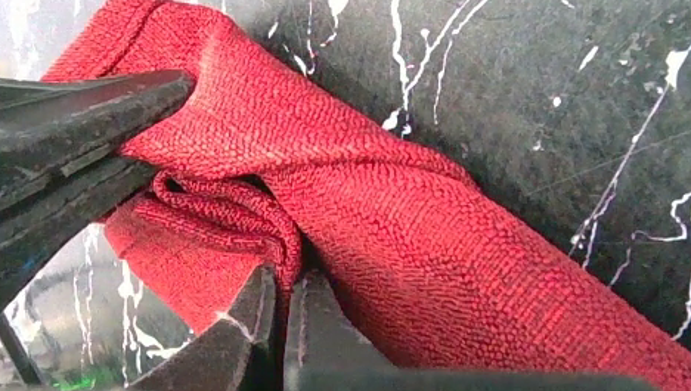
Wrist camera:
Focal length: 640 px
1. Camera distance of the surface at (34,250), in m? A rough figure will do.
approximately 0.11 m
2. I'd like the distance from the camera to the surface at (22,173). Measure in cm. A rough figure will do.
approximately 10 cm
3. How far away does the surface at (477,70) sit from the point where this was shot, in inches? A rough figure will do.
approximately 4 in
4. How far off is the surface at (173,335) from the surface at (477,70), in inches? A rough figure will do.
approximately 6 in
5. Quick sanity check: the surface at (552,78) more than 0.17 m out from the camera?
no
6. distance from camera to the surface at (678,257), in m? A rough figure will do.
approximately 0.09 m
